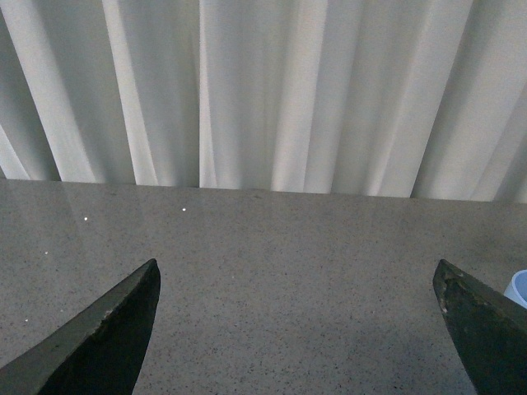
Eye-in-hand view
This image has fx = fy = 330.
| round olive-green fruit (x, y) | No round olive-green fruit in this image. |
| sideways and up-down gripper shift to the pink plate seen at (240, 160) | Pink plate not visible. |
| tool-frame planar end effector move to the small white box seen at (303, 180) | No small white box in this image. |
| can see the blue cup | True. |
